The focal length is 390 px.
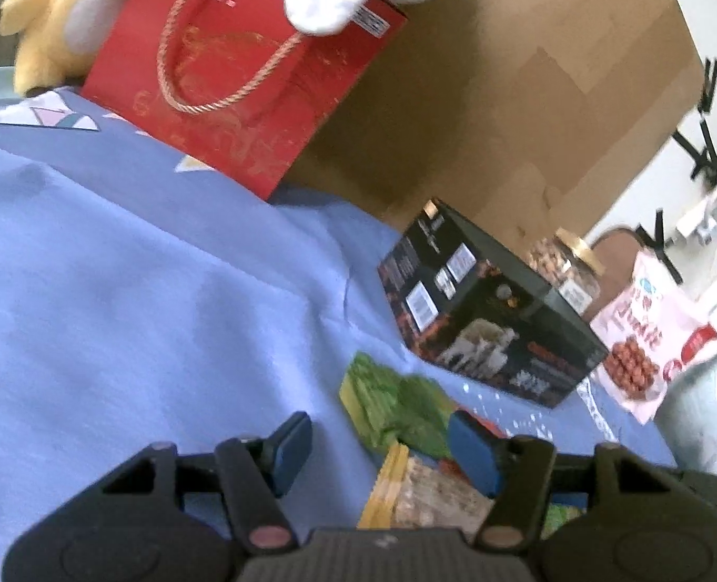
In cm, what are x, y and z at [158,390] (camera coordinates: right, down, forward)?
(-7.5, 3.5, 12.9)

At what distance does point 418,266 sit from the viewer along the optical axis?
0.296 meters

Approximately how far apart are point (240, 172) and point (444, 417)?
9.45 inches

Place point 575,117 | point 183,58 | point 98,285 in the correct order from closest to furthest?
1. point 98,285
2. point 183,58
3. point 575,117

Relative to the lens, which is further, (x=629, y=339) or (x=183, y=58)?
(x=629, y=339)

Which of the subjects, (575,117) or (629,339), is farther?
(629,339)

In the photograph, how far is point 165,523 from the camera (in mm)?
56

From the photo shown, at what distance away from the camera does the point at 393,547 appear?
54 mm

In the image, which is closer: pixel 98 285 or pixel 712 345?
pixel 98 285

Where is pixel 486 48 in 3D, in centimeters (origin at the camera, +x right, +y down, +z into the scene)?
(13.6, -27.8, 36.3)

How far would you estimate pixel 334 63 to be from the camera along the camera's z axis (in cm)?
26.3

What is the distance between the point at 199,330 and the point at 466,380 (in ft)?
0.636

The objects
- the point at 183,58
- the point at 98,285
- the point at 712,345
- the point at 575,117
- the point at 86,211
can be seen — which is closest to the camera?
the point at 98,285

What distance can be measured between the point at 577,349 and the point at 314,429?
25.0 cm

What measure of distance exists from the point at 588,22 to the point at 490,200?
28.1 centimetres

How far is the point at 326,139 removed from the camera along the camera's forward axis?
0.412 metres

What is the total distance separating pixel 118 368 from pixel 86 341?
0.057 feet

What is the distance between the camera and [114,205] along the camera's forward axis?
7.29 inches

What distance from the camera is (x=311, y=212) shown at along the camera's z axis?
34.5cm

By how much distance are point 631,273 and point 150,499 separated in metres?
0.684

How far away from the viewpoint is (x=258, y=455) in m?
0.095

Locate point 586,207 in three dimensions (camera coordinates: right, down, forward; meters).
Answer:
(0.327, -0.129, 0.491)

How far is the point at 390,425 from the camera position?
0.179m
